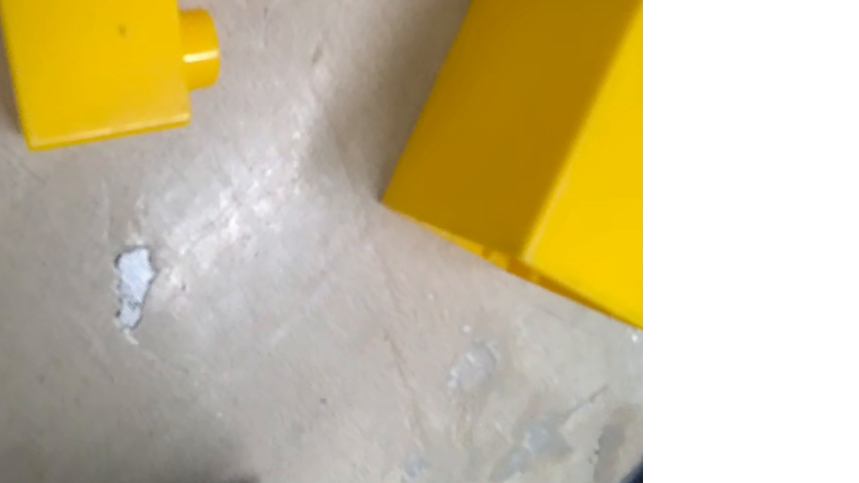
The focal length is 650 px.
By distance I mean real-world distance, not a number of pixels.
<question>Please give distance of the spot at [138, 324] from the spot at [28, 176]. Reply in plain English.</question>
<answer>1.0 inches or so.</answer>
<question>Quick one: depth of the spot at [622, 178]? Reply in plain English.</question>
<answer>3.4 inches or so.</answer>
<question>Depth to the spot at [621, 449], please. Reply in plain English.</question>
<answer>It's 6.0 inches away.</answer>
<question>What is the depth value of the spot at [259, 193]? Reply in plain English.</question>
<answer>Depth: 3.9 inches.</answer>
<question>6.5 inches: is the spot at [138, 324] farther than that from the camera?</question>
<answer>no</answer>
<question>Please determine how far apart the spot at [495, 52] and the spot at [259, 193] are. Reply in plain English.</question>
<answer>Roughly 1.6 inches.</answer>
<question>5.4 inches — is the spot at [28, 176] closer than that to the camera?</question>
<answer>yes</answer>
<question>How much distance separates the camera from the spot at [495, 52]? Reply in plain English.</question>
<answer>Depth: 3.9 inches.</answer>
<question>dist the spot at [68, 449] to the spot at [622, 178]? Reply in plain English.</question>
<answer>The distance is about 3.3 inches.</answer>
